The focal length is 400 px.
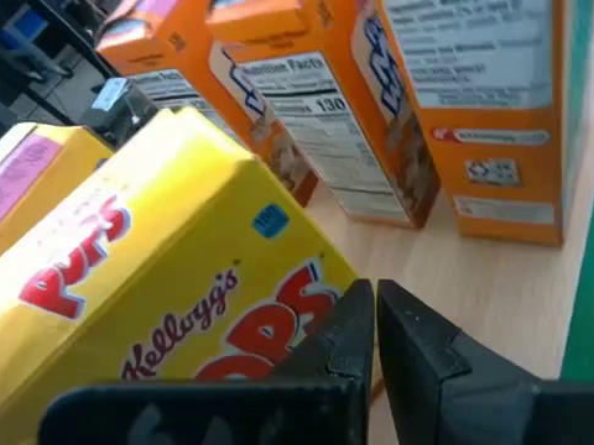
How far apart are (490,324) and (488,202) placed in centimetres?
4.9

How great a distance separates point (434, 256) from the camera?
0.584ft

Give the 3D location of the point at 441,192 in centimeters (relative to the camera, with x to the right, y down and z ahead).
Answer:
(7.2, -1.5, 19.4)

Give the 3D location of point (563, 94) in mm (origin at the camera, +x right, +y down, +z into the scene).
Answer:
(69, -33, 97)

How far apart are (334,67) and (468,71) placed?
40 millimetres

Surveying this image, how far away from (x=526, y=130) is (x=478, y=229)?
0.07m

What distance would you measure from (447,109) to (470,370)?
0.08m

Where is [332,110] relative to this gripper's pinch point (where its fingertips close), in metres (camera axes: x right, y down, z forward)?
(-0.009, -0.059, 0.030)

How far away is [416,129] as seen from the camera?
16.4 centimetres

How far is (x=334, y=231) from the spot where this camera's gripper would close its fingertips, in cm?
11.0

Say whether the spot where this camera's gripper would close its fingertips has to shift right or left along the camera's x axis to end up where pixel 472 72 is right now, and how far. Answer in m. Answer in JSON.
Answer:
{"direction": "right", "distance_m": 0.023}

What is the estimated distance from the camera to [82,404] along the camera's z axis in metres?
0.04

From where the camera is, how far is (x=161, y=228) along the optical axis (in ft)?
0.26

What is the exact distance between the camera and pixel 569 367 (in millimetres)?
246

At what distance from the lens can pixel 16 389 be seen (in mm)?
73

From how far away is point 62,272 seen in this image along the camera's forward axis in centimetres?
8.0

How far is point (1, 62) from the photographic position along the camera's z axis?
321.8cm

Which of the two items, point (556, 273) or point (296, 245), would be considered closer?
point (296, 245)

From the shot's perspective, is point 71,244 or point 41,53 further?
point 41,53

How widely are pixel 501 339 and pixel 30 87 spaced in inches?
161.72

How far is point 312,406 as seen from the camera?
0.116 ft

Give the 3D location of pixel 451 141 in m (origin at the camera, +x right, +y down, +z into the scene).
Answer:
(0.049, -0.026, 0.124)

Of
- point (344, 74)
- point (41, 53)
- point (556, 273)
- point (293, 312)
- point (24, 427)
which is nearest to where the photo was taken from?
point (24, 427)

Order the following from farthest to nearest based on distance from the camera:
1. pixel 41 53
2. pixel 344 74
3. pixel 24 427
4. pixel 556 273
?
pixel 41 53 → pixel 556 273 → pixel 344 74 → pixel 24 427

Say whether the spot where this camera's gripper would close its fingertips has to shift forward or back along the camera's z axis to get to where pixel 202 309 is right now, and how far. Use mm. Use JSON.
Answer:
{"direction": "back", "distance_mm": 22}

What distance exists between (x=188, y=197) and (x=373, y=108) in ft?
0.28

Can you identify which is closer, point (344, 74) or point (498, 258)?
point (344, 74)
